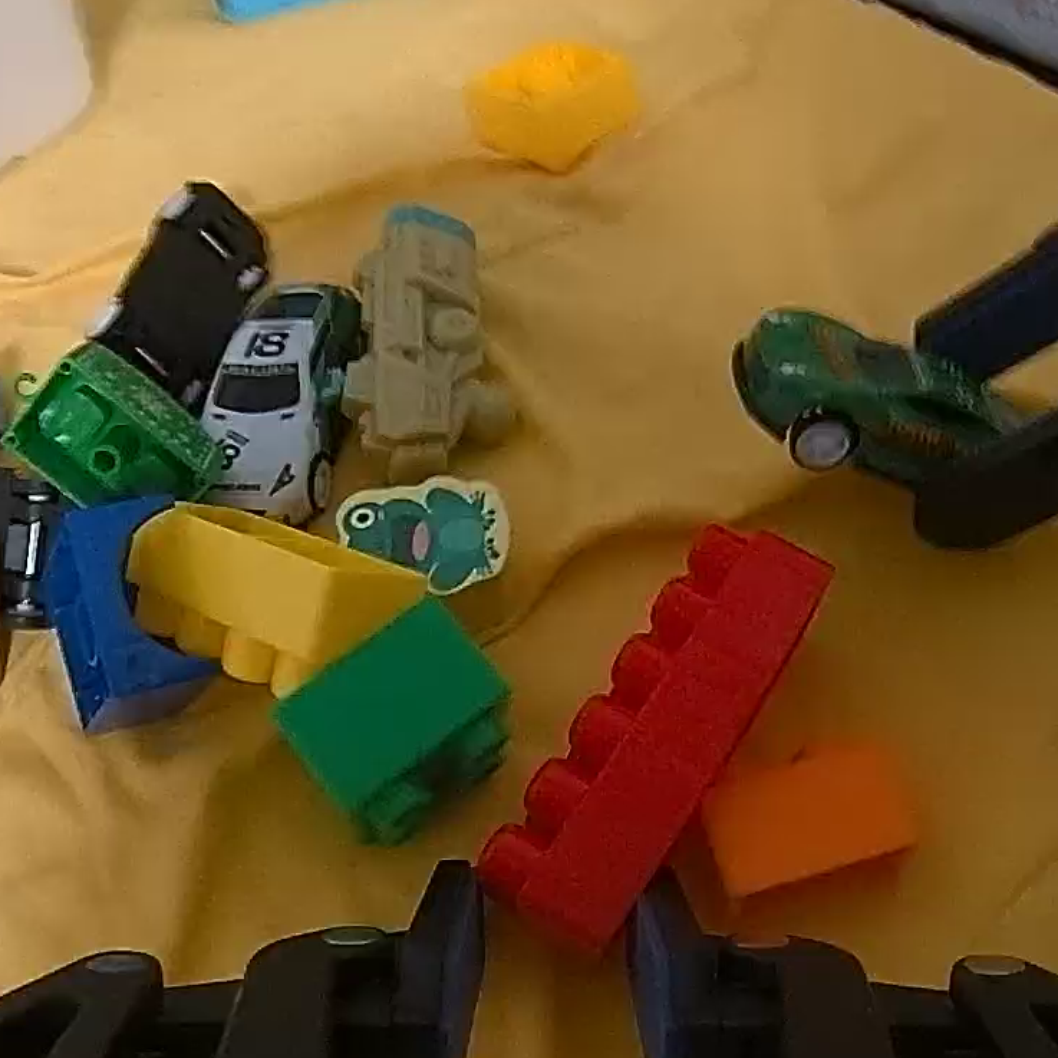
Which is nearer to the camera, would you say: the long red brick @ (656, 737) or the yellow cloth @ (986, 722)? Use a full sentence.
=> For the long red brick @ (656, 737) versus the yellow cloth @ (986, 722), closer to the camera is the long red brick.
What's the orange brick @ (807, 816)'s width? (in millimetres) Tell me briefly.
=> The true width of the orange brick @ (807, 816) is 18mm.
From this vantage point, how far off is the orange brick @ (807, 816)? (in millimetres) Use a full sentence.
=> From where the picture was taken, the orange brick @ (807, 816) is about 150mm away.
